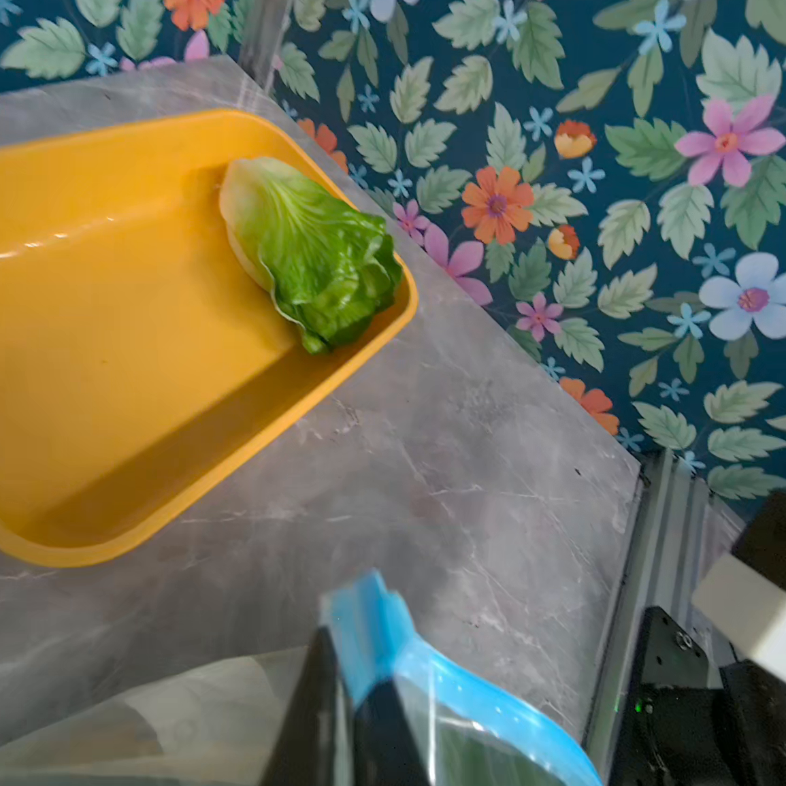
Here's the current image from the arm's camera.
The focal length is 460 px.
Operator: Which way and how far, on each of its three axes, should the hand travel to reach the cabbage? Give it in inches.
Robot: Left by 1.2 inches, up by 0.8 inches and forward by 11.7 inches.
